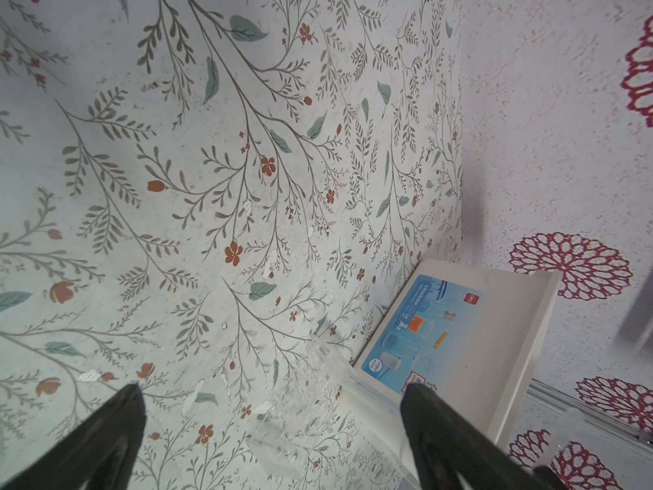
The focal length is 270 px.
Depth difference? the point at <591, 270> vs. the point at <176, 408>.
Around 0.410 m deeper.
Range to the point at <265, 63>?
Somewhere near 0.206 m.
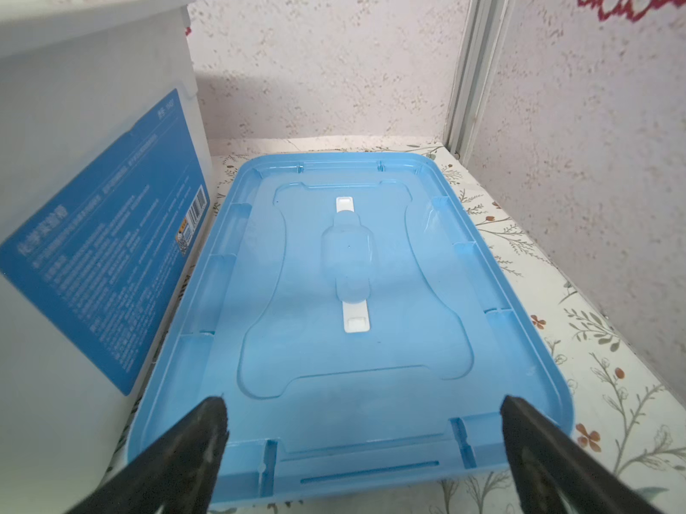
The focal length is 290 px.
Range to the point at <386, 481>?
Somewhere near 0.146 m.
